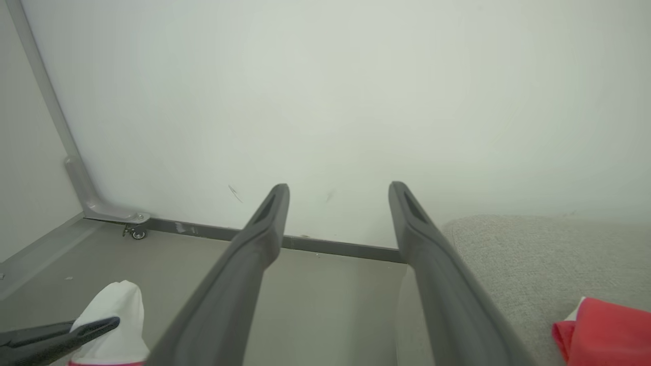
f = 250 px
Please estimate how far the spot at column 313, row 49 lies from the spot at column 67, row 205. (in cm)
Estimated: 84.5 cm.
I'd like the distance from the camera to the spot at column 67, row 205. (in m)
It's about 0.721 m away.
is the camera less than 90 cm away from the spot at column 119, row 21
yes
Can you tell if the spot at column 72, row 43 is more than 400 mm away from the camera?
yes
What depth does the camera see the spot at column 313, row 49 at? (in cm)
Looks like 50.6 cm.
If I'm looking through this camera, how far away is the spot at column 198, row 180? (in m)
The camera is 0.713 m from the spot at column 198, row 180.
